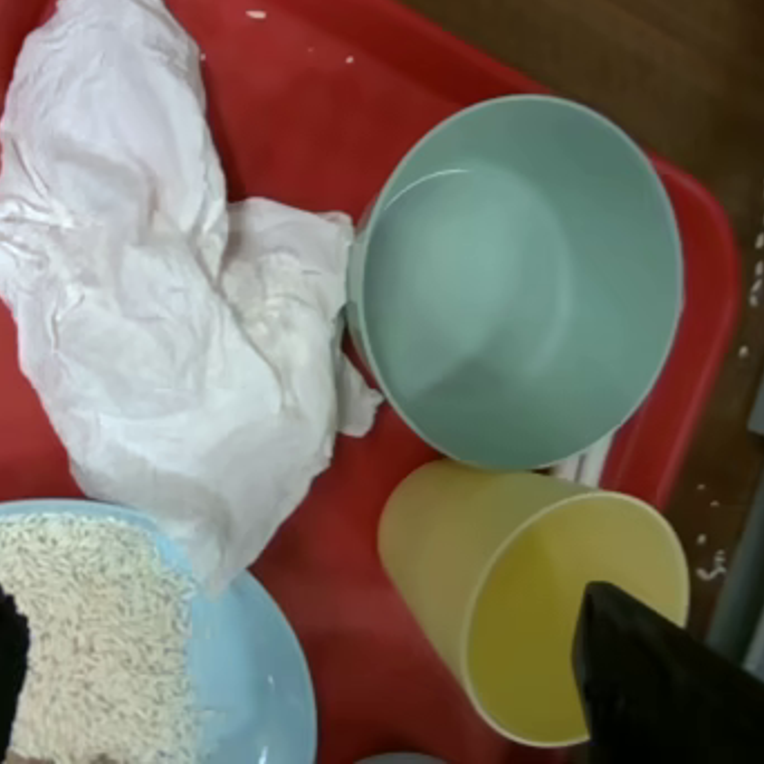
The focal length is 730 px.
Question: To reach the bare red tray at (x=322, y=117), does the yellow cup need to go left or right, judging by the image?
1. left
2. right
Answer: 1

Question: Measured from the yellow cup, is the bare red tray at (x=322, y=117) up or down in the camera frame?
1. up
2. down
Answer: 1

